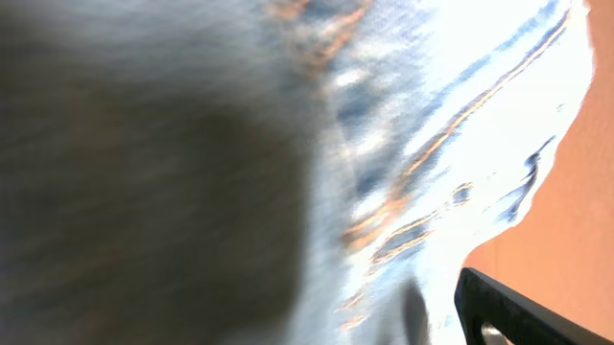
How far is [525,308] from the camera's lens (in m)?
0.069

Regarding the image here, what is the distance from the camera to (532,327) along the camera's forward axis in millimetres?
64

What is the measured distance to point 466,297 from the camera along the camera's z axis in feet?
0.296
